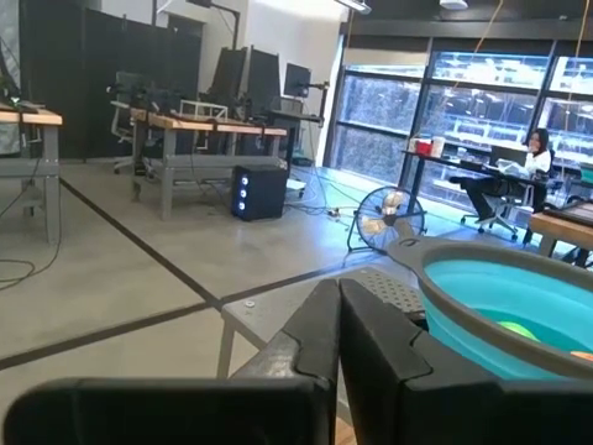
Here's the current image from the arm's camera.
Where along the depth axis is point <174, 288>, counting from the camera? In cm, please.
237.5 cm

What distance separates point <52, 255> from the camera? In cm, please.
256.1 cm

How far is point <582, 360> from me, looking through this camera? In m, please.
0.201 m

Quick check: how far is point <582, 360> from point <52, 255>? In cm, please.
291.1 cm

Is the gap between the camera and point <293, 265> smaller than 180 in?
yep

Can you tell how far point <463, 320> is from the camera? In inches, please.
9.5 in

